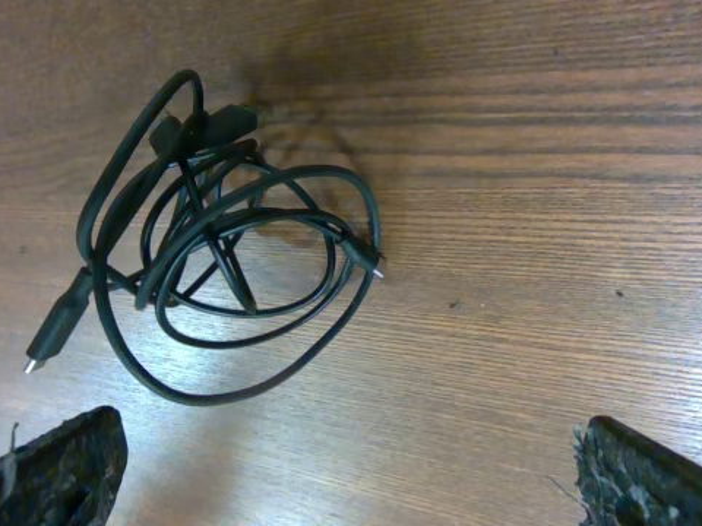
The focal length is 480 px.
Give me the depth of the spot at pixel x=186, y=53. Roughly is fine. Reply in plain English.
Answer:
Roughly 9 inches.
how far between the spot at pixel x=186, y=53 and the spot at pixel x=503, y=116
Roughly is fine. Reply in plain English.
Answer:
6 inches or so.
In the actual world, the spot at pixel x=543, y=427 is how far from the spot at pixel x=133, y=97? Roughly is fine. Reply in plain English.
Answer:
Roughly 10 inches in a straight line.
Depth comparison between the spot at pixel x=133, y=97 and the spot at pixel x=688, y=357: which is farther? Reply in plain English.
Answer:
I'd go with the spot at pixel x=133, y=97.
